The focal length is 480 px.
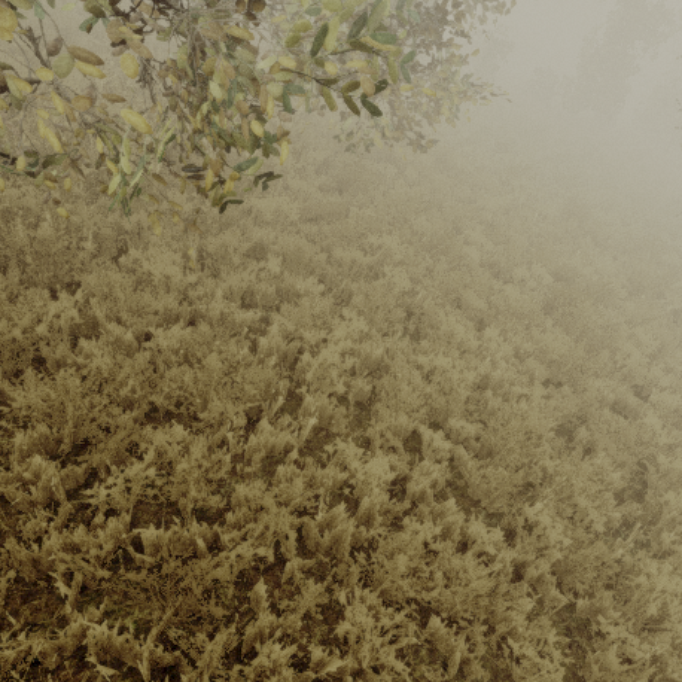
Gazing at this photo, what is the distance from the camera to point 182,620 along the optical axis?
124 inches

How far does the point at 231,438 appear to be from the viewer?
166 inches

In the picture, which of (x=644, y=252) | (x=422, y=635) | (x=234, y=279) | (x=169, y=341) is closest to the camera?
(x=422, y=635)

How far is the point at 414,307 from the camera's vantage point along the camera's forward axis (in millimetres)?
6971

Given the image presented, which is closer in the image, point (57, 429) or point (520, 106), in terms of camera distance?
point (57, 429)

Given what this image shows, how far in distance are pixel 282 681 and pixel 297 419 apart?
100 inches

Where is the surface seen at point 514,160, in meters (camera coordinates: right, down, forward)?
(5.53, -5.67, 15.14)

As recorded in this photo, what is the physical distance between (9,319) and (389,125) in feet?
20.9

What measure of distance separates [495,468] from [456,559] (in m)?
1.27

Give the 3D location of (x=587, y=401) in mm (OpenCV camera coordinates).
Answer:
(3242, 800, 6016)

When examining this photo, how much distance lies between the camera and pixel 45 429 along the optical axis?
12.4ft

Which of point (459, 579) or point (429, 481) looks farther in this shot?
point (429, 481)

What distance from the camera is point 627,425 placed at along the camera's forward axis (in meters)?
5.91

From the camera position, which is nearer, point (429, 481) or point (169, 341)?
point (429, 481)

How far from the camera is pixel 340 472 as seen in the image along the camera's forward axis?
4.44 meters

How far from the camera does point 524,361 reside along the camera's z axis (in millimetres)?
6369

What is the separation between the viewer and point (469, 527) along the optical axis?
399cm

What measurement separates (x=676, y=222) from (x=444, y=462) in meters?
14.6

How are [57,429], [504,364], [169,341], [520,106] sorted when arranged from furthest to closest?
[520,106] → [504,364] → [169,341] → [57,429]

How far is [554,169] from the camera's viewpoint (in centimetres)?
1635

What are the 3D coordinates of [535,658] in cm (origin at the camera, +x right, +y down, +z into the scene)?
(137, 224, 314)

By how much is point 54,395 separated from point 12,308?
1589 mm

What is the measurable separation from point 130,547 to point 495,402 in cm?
403
